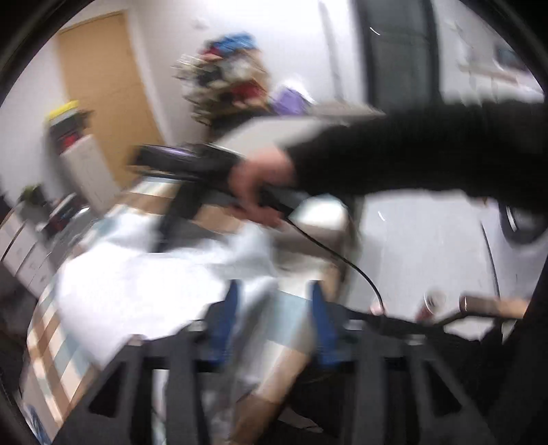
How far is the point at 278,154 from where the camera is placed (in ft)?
0.75

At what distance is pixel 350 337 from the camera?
0.08 metres

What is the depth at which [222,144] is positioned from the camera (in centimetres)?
60.8

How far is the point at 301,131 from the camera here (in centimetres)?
58.3

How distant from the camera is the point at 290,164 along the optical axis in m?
0.23

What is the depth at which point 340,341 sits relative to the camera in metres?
0.08
